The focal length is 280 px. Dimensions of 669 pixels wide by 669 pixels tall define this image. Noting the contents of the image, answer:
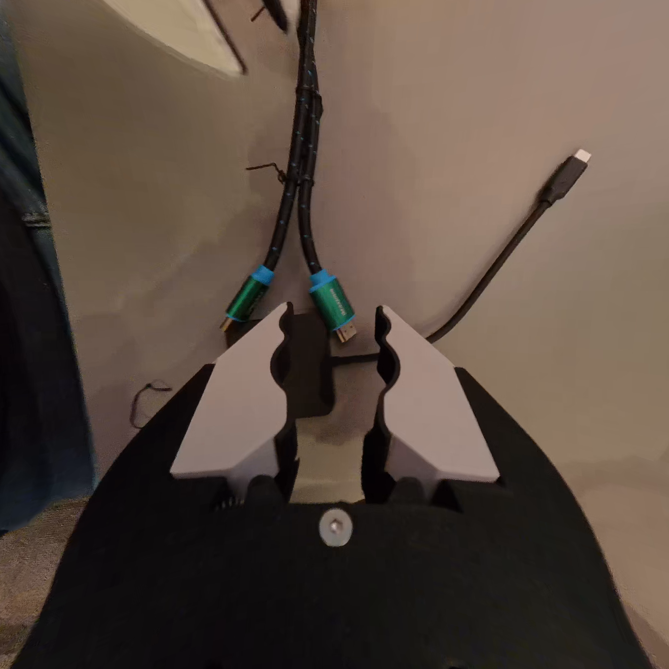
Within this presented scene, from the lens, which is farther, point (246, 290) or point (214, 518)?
point (246, 290)

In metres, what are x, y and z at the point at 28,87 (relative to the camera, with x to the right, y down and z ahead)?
(-0.205, -0.165, 0.188)

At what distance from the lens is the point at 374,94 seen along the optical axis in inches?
6.55

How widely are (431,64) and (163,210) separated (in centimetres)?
18.5

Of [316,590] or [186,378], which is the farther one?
[186,378]

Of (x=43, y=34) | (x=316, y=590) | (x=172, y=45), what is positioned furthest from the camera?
(x=43, y=34)

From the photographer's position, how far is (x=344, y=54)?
16.7 centimetres

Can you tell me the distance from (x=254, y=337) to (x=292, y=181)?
8.9cm

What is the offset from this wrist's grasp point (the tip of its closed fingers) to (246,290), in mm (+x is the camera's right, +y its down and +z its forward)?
(-48, -9, 0)

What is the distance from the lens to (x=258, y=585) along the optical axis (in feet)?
0.141

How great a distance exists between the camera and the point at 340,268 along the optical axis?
6.80 inches

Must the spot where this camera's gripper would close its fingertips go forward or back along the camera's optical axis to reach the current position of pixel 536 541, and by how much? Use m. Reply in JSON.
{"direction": "back", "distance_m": 0.101}

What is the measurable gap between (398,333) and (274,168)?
0.136 metres

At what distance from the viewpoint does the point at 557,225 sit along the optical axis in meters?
0.159

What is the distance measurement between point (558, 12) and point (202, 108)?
0.210 meters

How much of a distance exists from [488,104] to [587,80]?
0.172 ft

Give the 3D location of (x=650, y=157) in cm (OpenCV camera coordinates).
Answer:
(17.2, -9.6, 15.2)

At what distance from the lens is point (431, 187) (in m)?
0.165

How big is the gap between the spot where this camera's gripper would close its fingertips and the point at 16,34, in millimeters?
285

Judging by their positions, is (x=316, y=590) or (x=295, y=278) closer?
(x=316, y=590)

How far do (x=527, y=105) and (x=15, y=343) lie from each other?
1.207 ft

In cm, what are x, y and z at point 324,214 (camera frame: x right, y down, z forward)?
(-0.6, -7.4, 17.2)

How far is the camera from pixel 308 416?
16.7 cm

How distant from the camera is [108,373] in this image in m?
0.190

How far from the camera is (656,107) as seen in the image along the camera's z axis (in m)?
0.151

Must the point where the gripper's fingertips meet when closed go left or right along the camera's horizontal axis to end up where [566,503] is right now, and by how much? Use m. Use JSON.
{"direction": "right", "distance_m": 0.047}

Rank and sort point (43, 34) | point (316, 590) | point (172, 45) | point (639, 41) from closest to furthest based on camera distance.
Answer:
1. point (316, 590)
2. point (172, 45)
3. point (639, 41)
4. point (43, 34)
